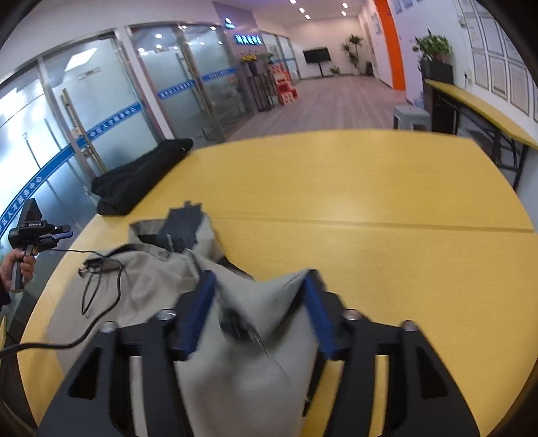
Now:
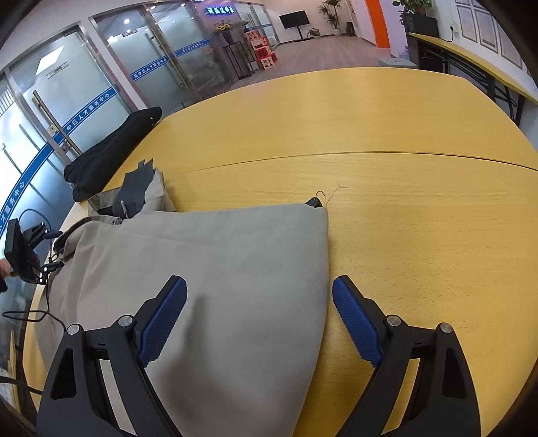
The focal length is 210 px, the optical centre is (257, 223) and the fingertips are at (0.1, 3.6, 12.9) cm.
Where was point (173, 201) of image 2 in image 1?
[218, 244]
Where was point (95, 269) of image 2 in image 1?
[141, 296]
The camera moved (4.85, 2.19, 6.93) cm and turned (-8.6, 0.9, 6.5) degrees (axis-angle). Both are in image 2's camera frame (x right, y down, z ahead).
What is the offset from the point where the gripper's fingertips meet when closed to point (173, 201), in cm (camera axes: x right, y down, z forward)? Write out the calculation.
Same point in image 1: (218, 244)
Lens distortion: too large to triangulate
Depth by eye: about 27.1 cm
Right of the camera: about -11.5 cm
Down from the camera: about -3.0 cm
Offset = (right, down, depth) - fingertips = (-11.5, -3.0, 27.1) - (0.1, 3.6, 12.9) = (-11.6, -6.6, 14.2) cm
Between the fingers? no
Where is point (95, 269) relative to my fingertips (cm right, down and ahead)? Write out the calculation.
Same point in image 1: (141, 296)
Lens distortion: too large to triangulate
Depth by eye: about 19.7 cm
Right of the camera: about -20.0 cm
Down from the camera: about 5.8 cm
Offset = (right, down, depth) - fingertips = (-20.0, 5.8, 19.7) - (0.1, 3.6, 12.9) = (-20.1, 2.2, 6.8) cm
Between the fingers? no
